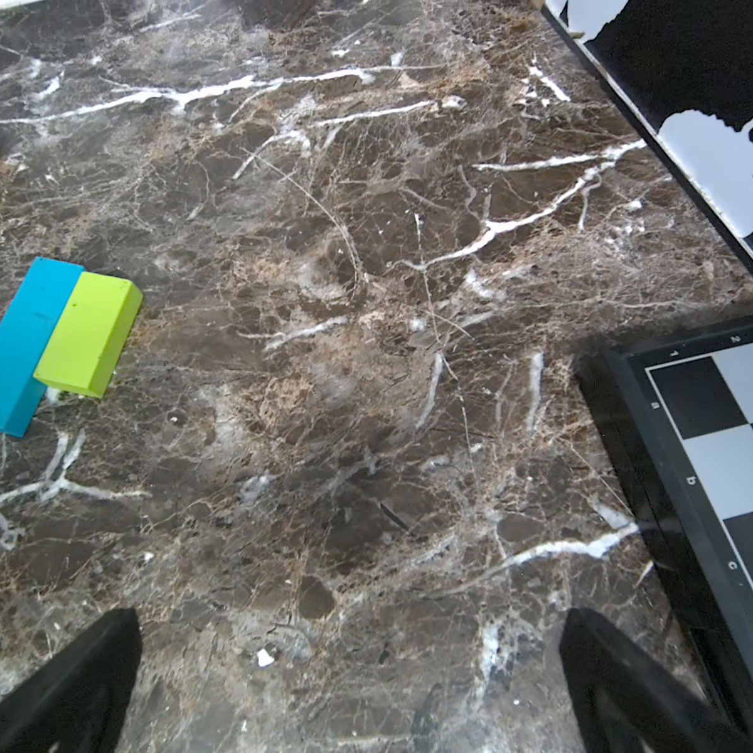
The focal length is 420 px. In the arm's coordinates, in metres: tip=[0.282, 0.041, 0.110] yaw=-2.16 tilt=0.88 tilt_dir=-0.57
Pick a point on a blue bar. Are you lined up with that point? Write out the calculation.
Blue bar: pixel (3, 393)
Going straight down, the gripper lands at: (355, 607)
Gap right in the image ≈ -0.173 m
Gap up in the image ≈ 0.089 m
Image right, in the arm's axes = (cos(yaw), sin(yaw)) = (cos(-2.16), sin(-2.16)) = (-0.556, -0.831)
Image up, in the arm's axes = (-sin(yaw), cos(yaw)) = (0.831, -0.556)
Move = gap right × image right + gap up × image up = -0.173 × (-0.556, -0.831) + 0.089 × (0.831, -0.556) = (0.170, 0.094) m
Goal = tip + move = (0.282, 0.041) + (0.170, 0.094) = (0.452, 0.135) m
Distance to move = √(0.170² + 0.094²) = 0.194 m
Lined up (within 0.02 m)? 0.194 ≥ 0.02, so no
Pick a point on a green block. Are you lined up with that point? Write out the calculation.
Green block: pixel (86, 341)
Going straight down, the gripper lands at: (355, 607)
Gap right in the image ≈ -0.139 m
Gap up in the image ≈ 0.116 m
Image right, in the arm's axes = (cos(yaw), sin(yaw)) = (cos(-2.16), sin(-2.16)) = (-0.556, -0.831)
Image up, in the arm's axes = (-sin(yaw), cos(yaw)) = (0.831, -0.556)
Move = gap right × image right + gap up × image up = -0.139 × (-0.556, -0.831) + 0.116 × (0.831, -0.556) = (0.174, 0.051) m
Goal = tip + move = (0.282, 0.041) + (0.174, 0.051) = (0.456, 0.092) m
Distance to move = √(0.174² + 0.051²) = 0.181 m
Lined up (within 0.02 m)? 0.181 ≥ 0.02, so no
